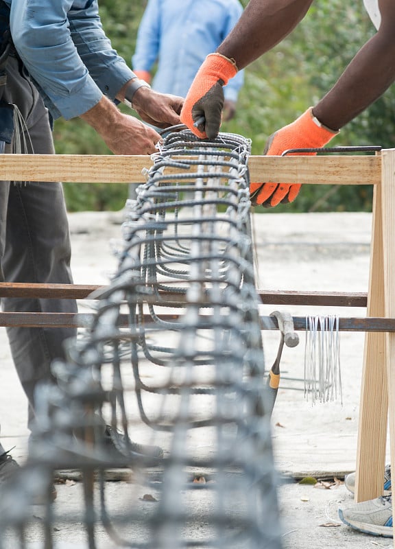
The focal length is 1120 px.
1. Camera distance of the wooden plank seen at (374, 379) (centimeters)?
253
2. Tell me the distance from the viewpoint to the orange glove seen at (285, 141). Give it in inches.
104
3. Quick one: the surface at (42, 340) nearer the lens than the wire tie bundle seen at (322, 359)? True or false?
False
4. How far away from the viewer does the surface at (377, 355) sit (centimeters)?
252
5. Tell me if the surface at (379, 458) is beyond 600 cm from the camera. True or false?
False
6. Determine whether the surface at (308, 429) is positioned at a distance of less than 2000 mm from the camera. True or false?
False
